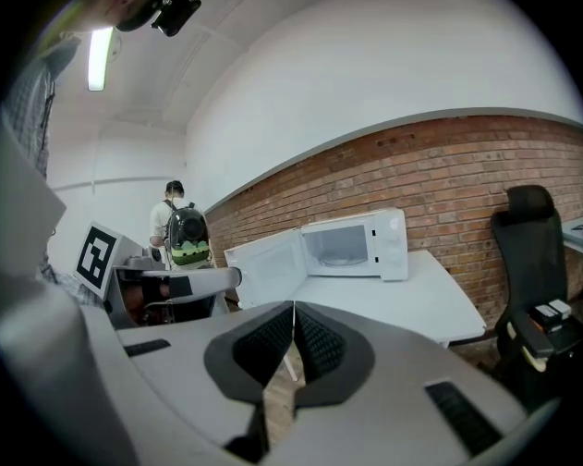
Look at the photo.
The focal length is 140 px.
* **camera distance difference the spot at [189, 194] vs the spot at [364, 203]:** 51.1 inches
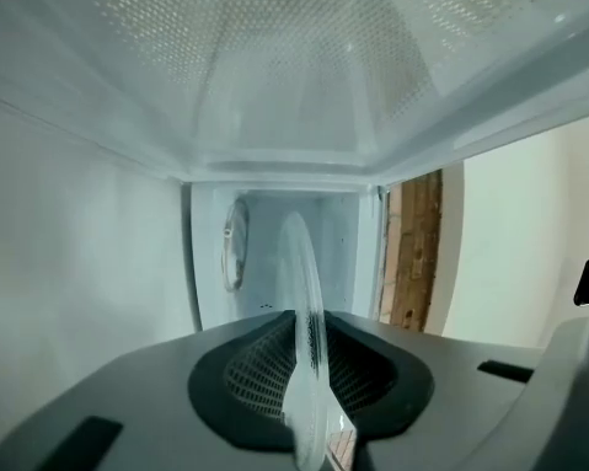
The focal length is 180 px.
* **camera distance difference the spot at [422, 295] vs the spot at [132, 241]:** 17.9 inches
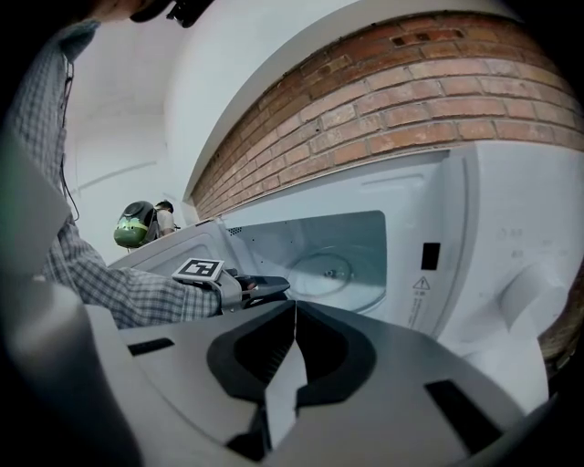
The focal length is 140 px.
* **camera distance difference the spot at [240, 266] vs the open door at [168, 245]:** 4.3 inches
